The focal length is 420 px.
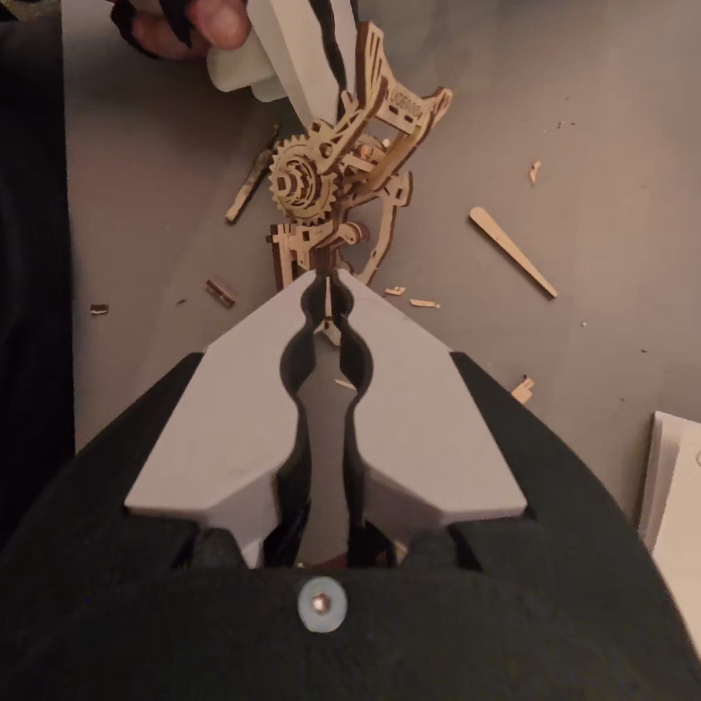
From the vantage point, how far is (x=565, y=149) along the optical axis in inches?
7.59

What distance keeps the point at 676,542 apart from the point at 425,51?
23.7cm

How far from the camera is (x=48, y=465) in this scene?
0.211 meters

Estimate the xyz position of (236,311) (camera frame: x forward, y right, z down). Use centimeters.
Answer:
(20.8, -5.8, -2.1)

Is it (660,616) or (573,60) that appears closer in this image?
(660,616)

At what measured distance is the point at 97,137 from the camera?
0.234m

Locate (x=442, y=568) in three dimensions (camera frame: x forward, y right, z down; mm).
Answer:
(60, 12, 28)

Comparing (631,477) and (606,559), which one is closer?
(606,559)

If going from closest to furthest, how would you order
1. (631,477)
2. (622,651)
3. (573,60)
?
1. (622,651)
2. (631,477)
3. (573,60)

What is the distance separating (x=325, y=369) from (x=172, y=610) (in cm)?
14.9

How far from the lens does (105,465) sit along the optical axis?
0.227ft

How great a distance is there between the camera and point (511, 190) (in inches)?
7.65

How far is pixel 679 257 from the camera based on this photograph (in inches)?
7.11

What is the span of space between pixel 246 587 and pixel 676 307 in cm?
19.7

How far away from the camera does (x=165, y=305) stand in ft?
0.701

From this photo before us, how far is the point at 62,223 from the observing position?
0.734 feet

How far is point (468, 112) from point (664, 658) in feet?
0.705

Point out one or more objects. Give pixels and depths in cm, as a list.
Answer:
- tapered wooden stick (512,252): 18.7 cm
- model (336,170): 14.9 cm
